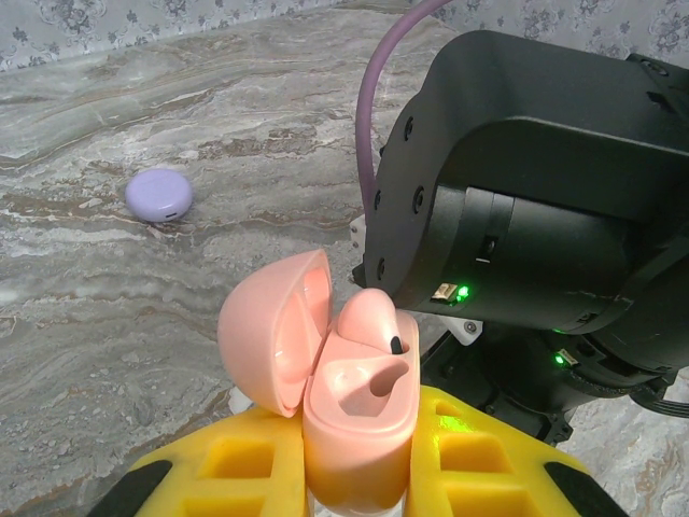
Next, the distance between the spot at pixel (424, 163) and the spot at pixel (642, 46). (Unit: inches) 25.7 in
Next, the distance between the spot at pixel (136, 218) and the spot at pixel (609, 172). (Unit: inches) 13.0 in
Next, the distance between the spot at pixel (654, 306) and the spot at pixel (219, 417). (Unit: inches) 8.9 in
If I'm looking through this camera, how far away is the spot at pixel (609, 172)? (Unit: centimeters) 8.6 cm
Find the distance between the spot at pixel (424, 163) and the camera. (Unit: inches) 3.8 in
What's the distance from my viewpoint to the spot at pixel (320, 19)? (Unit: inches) 23.7 in
